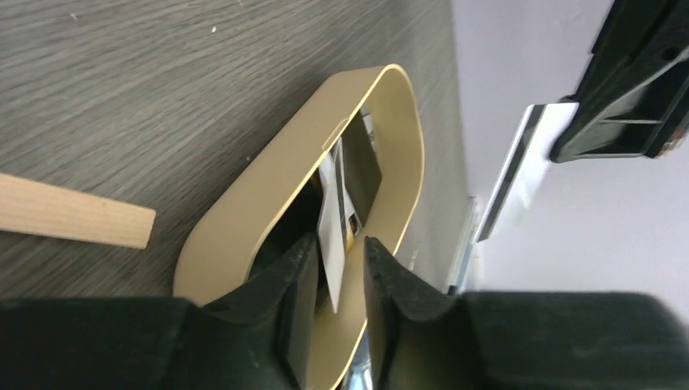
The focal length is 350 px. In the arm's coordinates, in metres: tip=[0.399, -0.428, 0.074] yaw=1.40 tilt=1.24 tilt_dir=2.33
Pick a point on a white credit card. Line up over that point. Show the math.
White credit card: pixel (546, 118)
Spot straight below the gripper: (274, 234)
Error right in the picture ≈ 0.080 m
Error up in the picture ≈ 0.058 m
Picture right, in the arm's axes = (cos(yaw), sin(yaw)) = (cos(1.40), sin(1.40)) = (0.170, 0.985)
Picture up, in the arm's axes = (-sin(yaw), cos(yaw)) = (-0.985, 0.170)
Move = error right × picture right + error up × picture up = 0.080 × (0.170, 0.985) + 0.058 × (-0.985, 0.170) = (-0.044, 0.089) m
New position = tip + move = (0.399, -0.428) + (-0.044, 0.089) = (0.355, -0.339) m
Length of the move = √((-0.044)² + 0.089²) = 0.099 m
Lined up to begin with (within 0.02 m)? 0.099 ≥ 0.02, so no
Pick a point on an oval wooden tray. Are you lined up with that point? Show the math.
Oval wooden tray: pixel (228, 235)
Spot straight below the gripper: (274, 234)
Error right in the picture ≈ -0.040 m
Error up in the picture ≈ 0.005 m
Picture right, in the arm's axes = (cos(yaw), sin(yaw)) = (cos(1.40), sin(1.40)) = (0.170, 0.985)
Picture up, in the arm's axes = (-sin(yaw), cos(yaw)) = (-0.985, 0.170)
Move = error right × picture right + error up × picture up = -0.040 × (0.170, 0.985) + 0.005 × (-0.985, 0.170) = (-0.012, -0.039) m
New position = tip + move = (0.399, -0.428) + (-0.012, -0.039) = (0.387, -0.467) m
Length of the move = √((-0.012)² + (-0.039)²) = 0.041 m
Lined up (within 0.02 m)? 0.041 ≥ 0.02, so no
